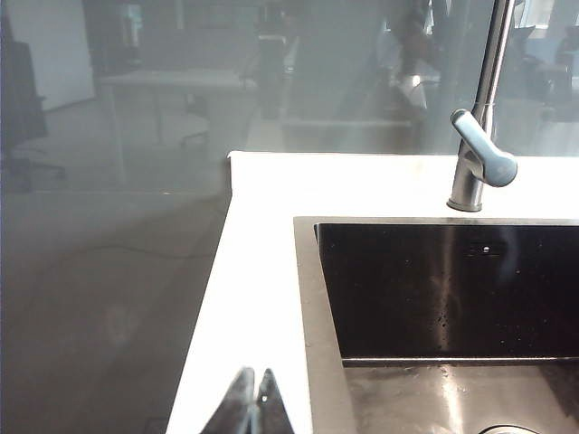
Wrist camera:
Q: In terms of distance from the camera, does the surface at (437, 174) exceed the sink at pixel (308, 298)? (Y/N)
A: Y
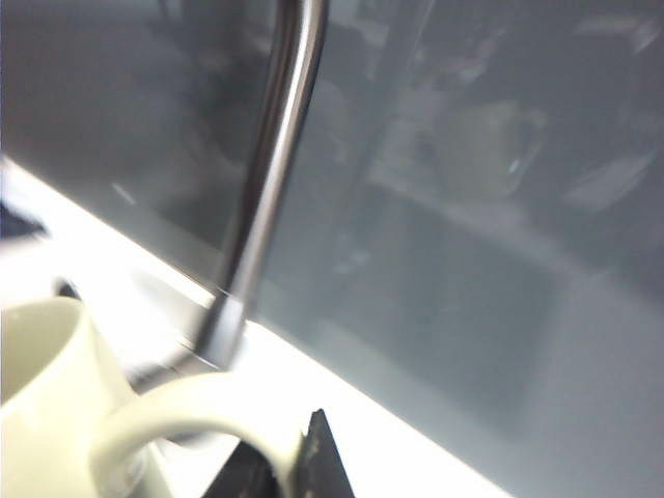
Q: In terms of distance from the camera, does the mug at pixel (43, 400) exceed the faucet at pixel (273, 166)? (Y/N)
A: N
